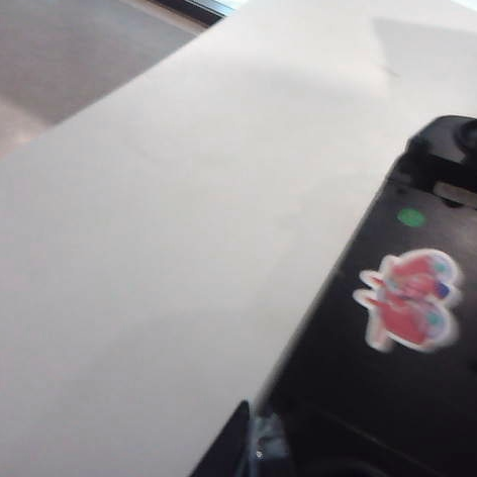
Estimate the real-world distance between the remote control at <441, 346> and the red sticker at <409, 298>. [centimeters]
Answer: Straight line: 2 cm.
